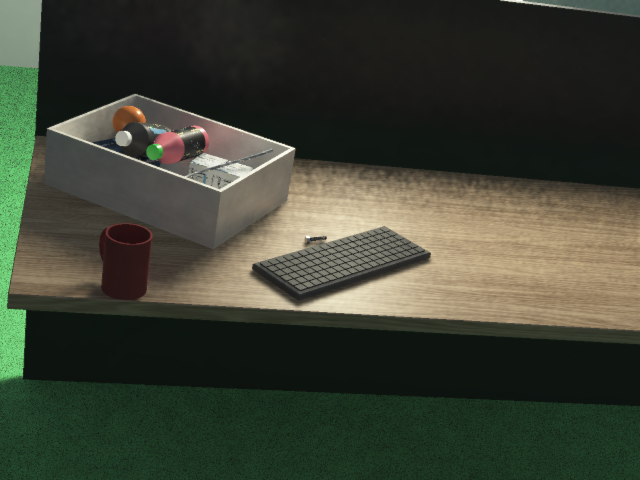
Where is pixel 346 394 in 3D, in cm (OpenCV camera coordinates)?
(7.4, 43.3, 313.0)

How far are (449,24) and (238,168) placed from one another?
73.4cm

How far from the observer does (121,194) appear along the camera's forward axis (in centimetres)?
216.8

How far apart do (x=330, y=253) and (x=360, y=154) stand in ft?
2.31

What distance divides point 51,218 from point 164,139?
265mm

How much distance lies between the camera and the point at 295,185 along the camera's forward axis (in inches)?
96.09

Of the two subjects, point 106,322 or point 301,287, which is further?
point 106,322

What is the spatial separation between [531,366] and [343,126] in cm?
94.8

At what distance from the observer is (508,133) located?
283.4cm

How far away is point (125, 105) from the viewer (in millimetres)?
2410

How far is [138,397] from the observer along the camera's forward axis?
2.96 meters

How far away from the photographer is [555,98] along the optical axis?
280.9 cm

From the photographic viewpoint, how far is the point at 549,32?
2.72 metres

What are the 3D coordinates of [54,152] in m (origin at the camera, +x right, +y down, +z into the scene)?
(-0.524, -0.173, 2.207)

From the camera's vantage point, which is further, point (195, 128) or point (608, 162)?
point (608, 162)

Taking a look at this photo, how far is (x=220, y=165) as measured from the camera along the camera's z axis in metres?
2.23

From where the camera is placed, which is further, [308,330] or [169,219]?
[308,330]
